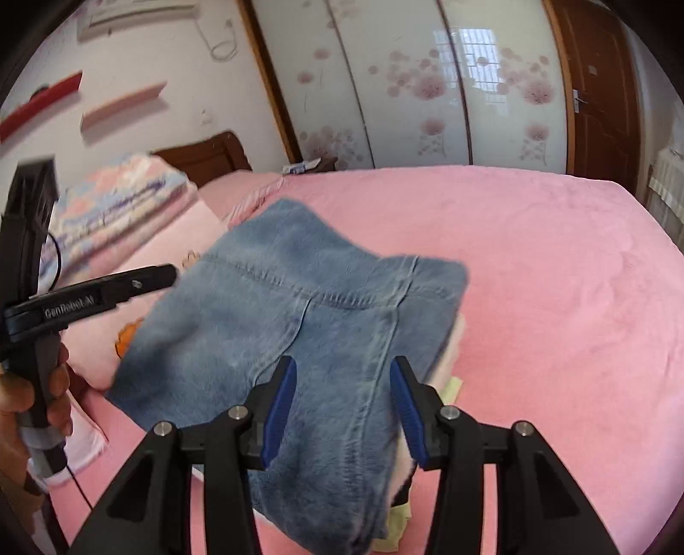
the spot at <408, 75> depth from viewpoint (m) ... 1.162
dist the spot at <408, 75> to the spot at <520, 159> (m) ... 0.879
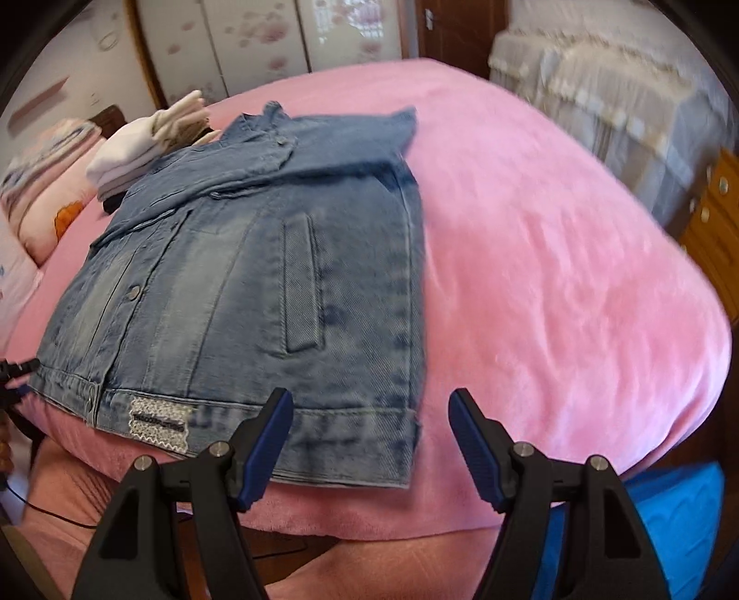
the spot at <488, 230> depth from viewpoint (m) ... 0.208
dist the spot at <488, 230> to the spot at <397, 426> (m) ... 0.168
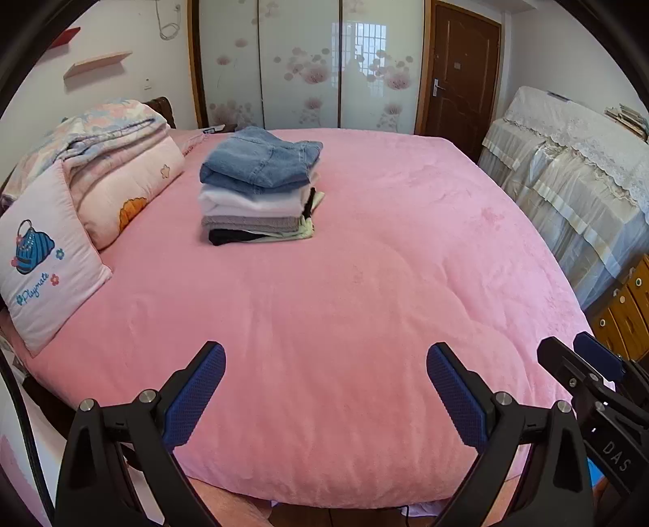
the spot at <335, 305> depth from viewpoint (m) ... 0.453
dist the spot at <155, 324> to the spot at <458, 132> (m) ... 3.251
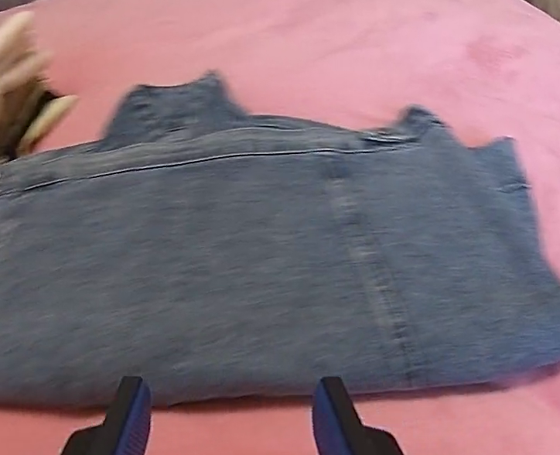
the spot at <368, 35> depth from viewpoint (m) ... 0.627
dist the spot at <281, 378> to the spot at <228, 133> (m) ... 0.260
